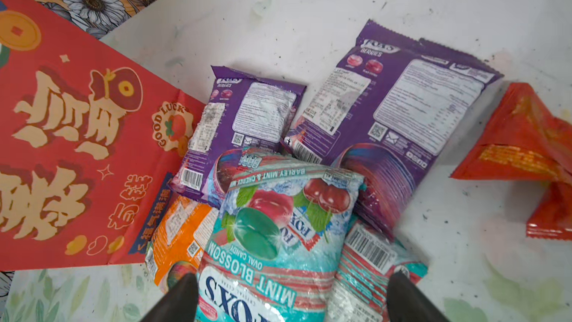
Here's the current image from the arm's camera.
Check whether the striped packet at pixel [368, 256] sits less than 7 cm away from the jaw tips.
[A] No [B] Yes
A
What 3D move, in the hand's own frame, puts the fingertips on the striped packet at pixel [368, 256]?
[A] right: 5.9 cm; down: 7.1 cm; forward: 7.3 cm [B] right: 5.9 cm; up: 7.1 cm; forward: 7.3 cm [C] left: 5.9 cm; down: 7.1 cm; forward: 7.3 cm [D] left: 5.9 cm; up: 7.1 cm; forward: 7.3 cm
A
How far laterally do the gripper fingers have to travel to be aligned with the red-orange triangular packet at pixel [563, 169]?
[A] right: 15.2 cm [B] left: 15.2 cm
A
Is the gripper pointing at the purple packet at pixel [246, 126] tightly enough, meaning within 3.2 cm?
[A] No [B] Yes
A
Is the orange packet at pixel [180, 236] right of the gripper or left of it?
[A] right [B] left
B
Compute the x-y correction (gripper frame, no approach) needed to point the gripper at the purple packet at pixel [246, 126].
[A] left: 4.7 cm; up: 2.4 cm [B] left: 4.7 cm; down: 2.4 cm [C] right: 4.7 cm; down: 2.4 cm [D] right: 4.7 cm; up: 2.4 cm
B
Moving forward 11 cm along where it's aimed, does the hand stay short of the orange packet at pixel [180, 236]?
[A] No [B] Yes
B
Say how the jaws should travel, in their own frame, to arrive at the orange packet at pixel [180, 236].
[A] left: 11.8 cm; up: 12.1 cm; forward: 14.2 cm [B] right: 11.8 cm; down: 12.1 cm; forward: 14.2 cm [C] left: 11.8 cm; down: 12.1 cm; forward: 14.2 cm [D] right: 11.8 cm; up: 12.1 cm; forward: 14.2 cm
C
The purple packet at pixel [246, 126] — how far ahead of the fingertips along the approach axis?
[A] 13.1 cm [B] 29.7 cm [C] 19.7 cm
C
